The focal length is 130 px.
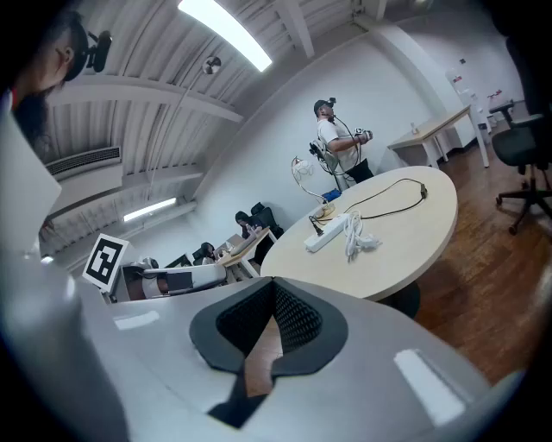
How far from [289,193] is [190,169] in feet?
7.222

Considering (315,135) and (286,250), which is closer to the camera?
(286,250)

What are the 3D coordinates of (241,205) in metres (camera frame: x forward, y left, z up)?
(2.612, 0.732, 0.221)

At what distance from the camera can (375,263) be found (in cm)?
23.1

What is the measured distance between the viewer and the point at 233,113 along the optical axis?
176.0cm

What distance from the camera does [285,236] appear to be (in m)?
0.879

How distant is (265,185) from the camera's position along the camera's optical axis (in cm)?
227.5

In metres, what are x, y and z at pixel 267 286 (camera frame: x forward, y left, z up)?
(0.095, 0.007, -0.054)

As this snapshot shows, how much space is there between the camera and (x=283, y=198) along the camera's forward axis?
2.232 metres

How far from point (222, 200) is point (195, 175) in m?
0.840

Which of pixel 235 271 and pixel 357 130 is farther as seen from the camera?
pixel 235 271

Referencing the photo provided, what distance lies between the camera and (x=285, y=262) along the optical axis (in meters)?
0.519

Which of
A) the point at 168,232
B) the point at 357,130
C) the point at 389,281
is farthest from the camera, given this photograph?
the point at 168,232

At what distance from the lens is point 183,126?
1506 millimetres

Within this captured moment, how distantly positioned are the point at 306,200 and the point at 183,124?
2308 millimetres

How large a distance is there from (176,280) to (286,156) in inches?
84.03

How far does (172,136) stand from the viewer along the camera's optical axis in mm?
1514

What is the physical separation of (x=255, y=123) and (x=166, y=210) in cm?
289.0

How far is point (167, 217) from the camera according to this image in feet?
8.735

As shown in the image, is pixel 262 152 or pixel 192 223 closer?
pixel 262 152

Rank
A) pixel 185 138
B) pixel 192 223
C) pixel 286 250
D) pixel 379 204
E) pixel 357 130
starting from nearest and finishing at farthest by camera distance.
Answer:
pixel 379 204, pixel 286 250, pixel 357 130, pixel 185 138, pixel 192 223

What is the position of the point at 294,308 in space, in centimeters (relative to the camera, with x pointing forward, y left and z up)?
(7.5, -1.2, -6.0)

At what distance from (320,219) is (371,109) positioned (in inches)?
78.59
